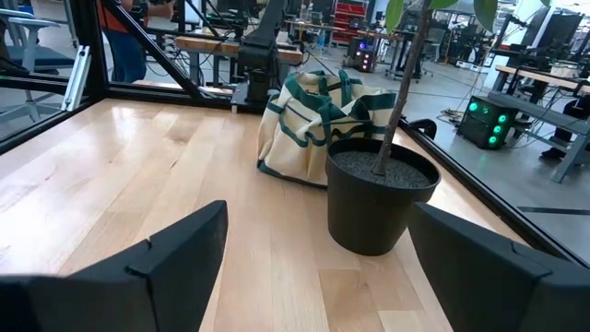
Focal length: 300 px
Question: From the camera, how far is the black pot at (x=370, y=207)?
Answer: 28.6 centimeters

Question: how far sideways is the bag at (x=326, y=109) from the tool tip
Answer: Right by 2.7 centimeters

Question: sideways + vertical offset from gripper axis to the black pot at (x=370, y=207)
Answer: Right by 6.2 centimeters / down by 8.3 centimeters

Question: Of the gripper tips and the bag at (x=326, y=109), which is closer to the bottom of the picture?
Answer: The gripper tips

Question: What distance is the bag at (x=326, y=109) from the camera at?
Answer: 35.1 centimeters

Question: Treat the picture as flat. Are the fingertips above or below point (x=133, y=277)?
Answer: Above

